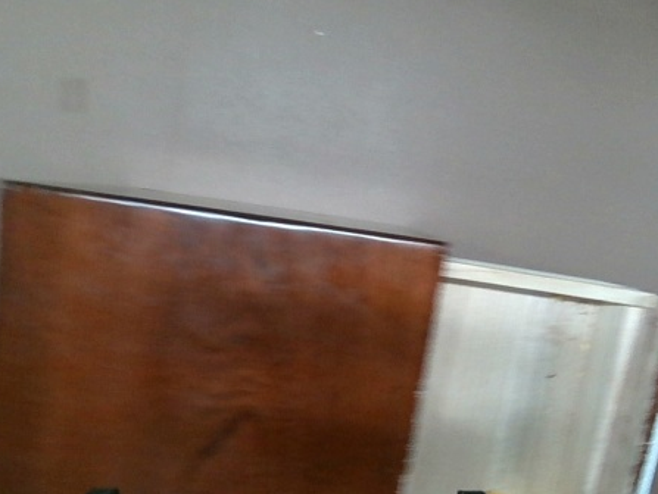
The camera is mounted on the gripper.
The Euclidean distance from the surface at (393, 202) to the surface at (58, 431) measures 33.4 cm.
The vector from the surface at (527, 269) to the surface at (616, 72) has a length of 19.1 cm.
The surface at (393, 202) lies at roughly 53.0 cm from the camera.
